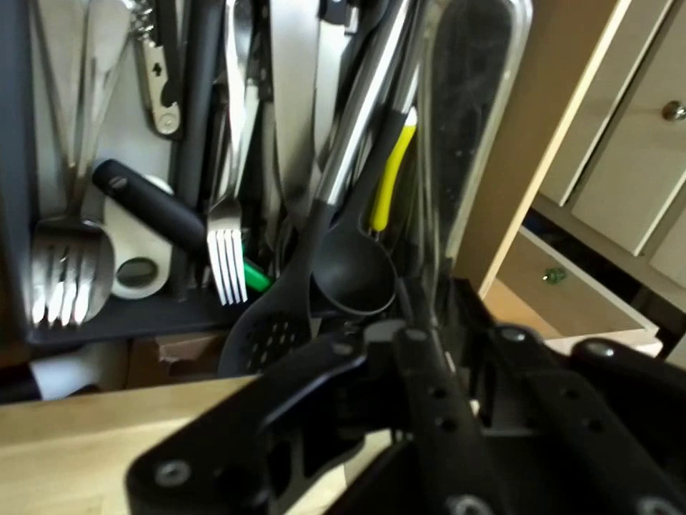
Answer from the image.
Prompt: ok so the fork located at column 226, row 249 and the black ladle located at column 354, row 272, which one is further away from the camera in this shot
Response: It would be the black ladle.

Prompt: I wonder if the point at column 678, row 120 is further away from the camera than the point at column 309, row 241.
Response: Yep

Prompt: Camera-to-knives located at column 295, row 94 range?
Response: 36.3 cm or so.

